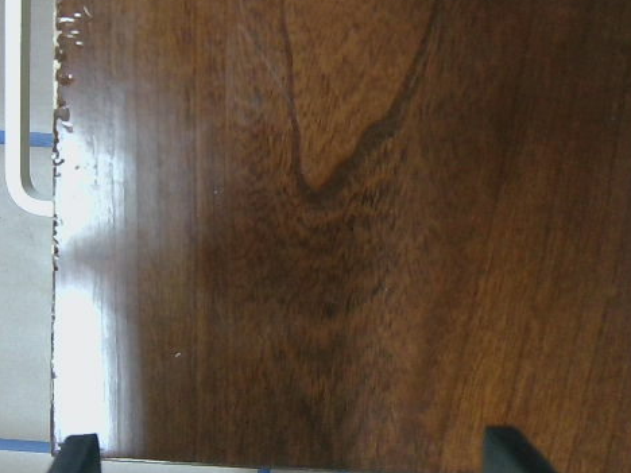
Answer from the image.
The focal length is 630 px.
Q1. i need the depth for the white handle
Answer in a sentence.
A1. The distance from the camera to the white handle comes out to 29.5 cm.

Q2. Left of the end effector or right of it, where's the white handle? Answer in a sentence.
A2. Relative to the gripper, the white handle is on the left.

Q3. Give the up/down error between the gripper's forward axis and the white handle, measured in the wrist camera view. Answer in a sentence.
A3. The vertical component of the white handle's offset from the gripper axis, in the wrist image, is 5.1 cm up.

